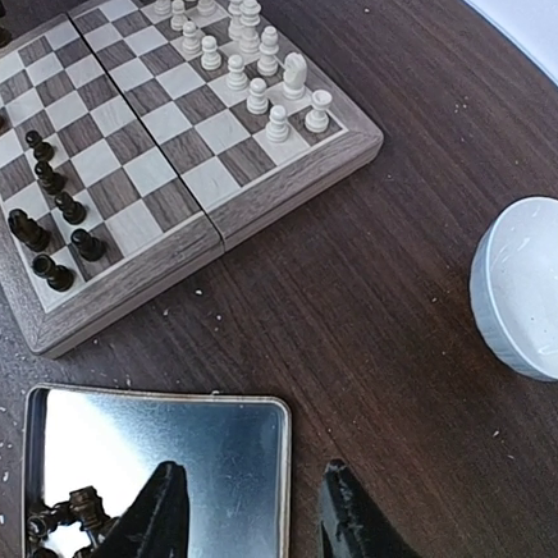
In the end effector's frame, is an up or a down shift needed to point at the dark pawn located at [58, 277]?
down
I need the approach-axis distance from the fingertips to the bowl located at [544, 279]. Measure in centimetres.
17 cm
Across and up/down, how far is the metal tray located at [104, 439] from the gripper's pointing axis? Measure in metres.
left by 0.09 m, then down by 0.12 m
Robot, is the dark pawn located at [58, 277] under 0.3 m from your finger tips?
yes
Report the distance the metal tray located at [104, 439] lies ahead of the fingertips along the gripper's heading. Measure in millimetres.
116 mm
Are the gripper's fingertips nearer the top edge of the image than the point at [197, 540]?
yes
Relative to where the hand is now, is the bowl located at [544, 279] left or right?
right
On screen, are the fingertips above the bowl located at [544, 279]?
no
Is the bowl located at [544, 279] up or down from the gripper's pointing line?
down
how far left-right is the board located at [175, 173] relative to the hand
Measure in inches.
left by 2 in
